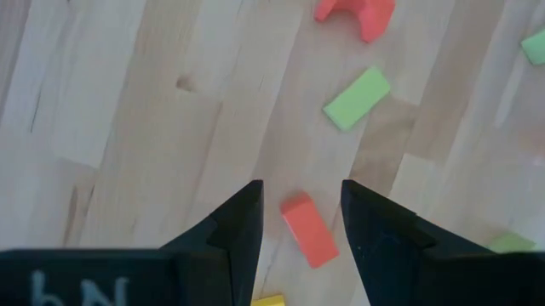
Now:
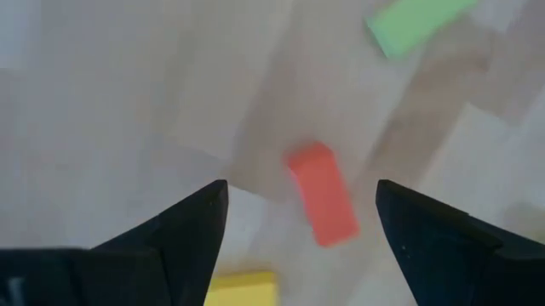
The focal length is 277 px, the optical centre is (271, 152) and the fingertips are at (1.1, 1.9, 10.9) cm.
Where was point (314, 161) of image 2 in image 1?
[300, 207]
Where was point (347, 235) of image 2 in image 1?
[330, 258]
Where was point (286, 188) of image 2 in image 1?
[284, 229]
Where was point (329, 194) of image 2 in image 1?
[312, 229]
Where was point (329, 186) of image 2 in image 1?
[311, 224]
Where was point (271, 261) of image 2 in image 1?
[281, 287]
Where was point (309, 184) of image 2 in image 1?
[297, 224]
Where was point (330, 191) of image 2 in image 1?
[312, 228]
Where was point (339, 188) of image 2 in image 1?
[318, 225]
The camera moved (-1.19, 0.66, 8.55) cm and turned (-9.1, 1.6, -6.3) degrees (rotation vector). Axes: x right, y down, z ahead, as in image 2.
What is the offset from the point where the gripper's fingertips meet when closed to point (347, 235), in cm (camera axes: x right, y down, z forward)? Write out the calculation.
Same point in image 1: (330, 258)
Lens distortion: small
Corrected for the turn = (330, 258) rotated by (9.1, -1.6, 6.3) degrees = (310, 215)
Parallax in x = 310 - 347 = -37 px
Pixels from centre = 310 - 271 = 39 px
Depth = (focal length * move right - pixels from centre * move ahead) / parallax = (277 * (-1.19) - 39 * 8.55) / (-37) = (-329.63 - 333.45) / (-37) = -663.08 / (-37) = 17.9 cm
Right of the camera = (x - centre x) * depth / focal length = (347 - 271) * 17.9 / 277 = 4.9 cm
Down from the camera = (y - centre y) * depth / focal length = (235 - 152) * 17.9 / 277 = 5.4 cm
From the fingertips = (right, down, depth) - fingertips = (4.9, 5.4, 17.9) - (1.1, 1.9, 10.9) = (3.8, 3.5, 7.0) cm
Between the fingers? no
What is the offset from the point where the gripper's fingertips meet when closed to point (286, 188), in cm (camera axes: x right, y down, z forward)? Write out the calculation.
Same point in image 1: (284, 229)
Lens distortion: small
Corrected for the turn = (284, 229) rotated by (9.1, -1.6, 6.3) degrees = (270, 184)
Parallax in x = 270 - 286 = -16 px
Pixels from centre = 270 - 271 = -1 px
Depth = (focal length * move right - pixels from centre * move ahead) / parallax = (277 * (-1.19) - (-1) * 8.55) / (-16) = (-329.63 - (-8.55)) / (-16) = -321.08 / (-16) = 20.1 cm
Right of the camera = (x - centre x) * depth / focal length = (286 - 271) * 20.1 / 277 = 1.1 cm
Down from the camera = (y - centre y) * depth / focal length = (188 - 152) * 20.1 / 277 = 2.6 cm
From the fingertips = (right, down, depth) - fingertips = (1.1, 2.6, 20.1) - (1.1, 1.9, 10.9) = (0.0, 0.7, 9.2) cm
Between the fingers? no
